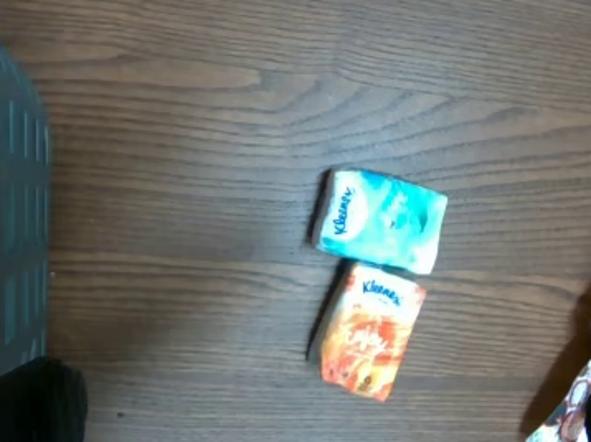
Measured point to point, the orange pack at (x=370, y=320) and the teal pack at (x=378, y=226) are 5.8 cm apart.
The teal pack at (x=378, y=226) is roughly 5.1 cm across.
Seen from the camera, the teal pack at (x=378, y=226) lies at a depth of 32.7 cm.
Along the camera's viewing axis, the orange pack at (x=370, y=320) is 32.9 cm out.
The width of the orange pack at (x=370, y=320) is 5.3 cm.
